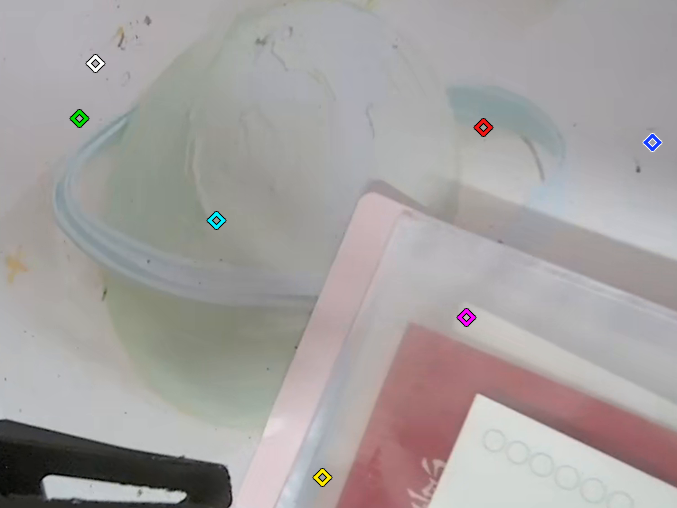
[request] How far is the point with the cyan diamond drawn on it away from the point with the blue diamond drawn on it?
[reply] Roughly 18.5 cm
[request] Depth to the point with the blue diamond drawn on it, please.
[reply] Roughly 23.3 cm
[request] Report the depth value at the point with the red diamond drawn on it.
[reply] Roughly 25.8 cm
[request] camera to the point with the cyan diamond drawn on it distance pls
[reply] Roughly 30.2 cm
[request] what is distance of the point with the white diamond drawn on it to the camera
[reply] Roughly 35.8 cm
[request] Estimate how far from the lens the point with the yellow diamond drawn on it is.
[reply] Roughly 24.6 cm
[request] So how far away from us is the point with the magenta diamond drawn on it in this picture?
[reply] Roughly 24.2 cm
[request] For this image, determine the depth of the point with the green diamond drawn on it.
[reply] Roughly 35.6 cm
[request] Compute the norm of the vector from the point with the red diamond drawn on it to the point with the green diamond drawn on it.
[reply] Roughly 23.2 cm
